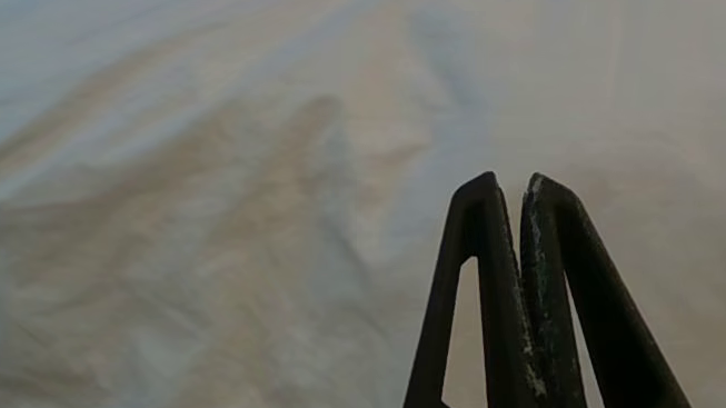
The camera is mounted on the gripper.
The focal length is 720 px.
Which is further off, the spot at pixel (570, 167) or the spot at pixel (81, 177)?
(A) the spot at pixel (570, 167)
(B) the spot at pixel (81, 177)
(B)
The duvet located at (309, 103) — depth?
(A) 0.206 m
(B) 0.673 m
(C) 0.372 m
(C)
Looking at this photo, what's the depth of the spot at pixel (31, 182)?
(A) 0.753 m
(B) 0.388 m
(B)
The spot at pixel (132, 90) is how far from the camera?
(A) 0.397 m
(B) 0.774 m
(A)
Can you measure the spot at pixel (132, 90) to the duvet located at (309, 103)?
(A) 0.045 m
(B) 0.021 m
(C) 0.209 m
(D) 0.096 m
(D)
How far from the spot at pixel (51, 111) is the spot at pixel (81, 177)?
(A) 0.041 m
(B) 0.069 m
(A)
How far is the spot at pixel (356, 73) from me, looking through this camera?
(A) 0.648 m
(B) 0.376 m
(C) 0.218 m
(B)
